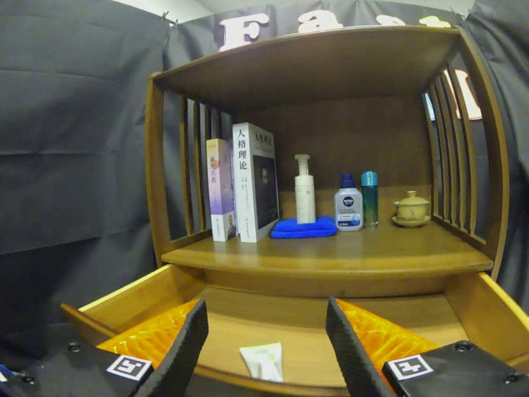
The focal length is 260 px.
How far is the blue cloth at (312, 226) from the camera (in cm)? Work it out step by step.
Actual span ≈ 12.9 cm
Edge pixels: (273, 229), (335, 225)
Span in the image = sqrt((335 - 273)^2 + (229 - 225)^2) = 62 px
Depth = focal length * actual span / span in the image = 260 * 12.9 / 62 = 54.1 cm
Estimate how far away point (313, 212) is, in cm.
57.4
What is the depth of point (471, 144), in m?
0.31
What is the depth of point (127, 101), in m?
0.94
